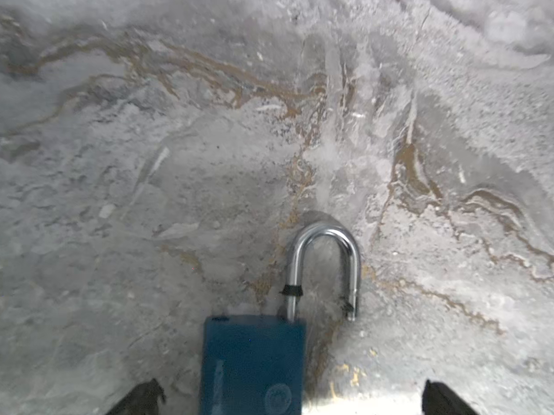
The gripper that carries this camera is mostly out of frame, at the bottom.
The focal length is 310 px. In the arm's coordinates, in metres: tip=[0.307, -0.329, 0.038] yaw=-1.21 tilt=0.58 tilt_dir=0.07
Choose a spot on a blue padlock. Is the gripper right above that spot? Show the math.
Blue padlock: pixel (255, 346)
Spot straight below the gripper: (281, 387)
Gap right in the picture ~ -0.010 m
Gap up in the picture ~ 0.014 m
Picture right, in the arm's axes = (cos(yaw), sin(yaw)) = (cos(-1.21), sin(-1.21)) = (0.353, -0.936)
Picture up, in the arm's axes = (-sin(yaw), cos(yaw)) = (0.936, 0.353)
Move = gap right * picture right + gap up * picture up = -0.010 * (0.353, -0.936) + 0.014 * (0.936, 0.353) = (0.010, 0.014) m
Target = tip + move = (0.307, -0.329) + (0.010, 0.014) = (0.317, -0.315) m
Distance to move = sqrt(0.010**2 + 0.014**2) = 0.017 m
Lined up (within 0.02 m)? 0.017 < 0.02, so yes
